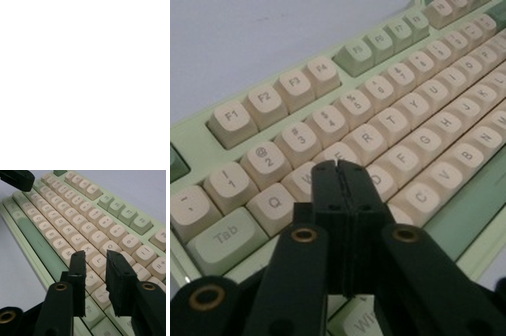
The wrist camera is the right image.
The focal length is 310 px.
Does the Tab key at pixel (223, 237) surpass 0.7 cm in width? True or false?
True.
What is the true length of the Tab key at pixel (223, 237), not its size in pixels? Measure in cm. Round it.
3
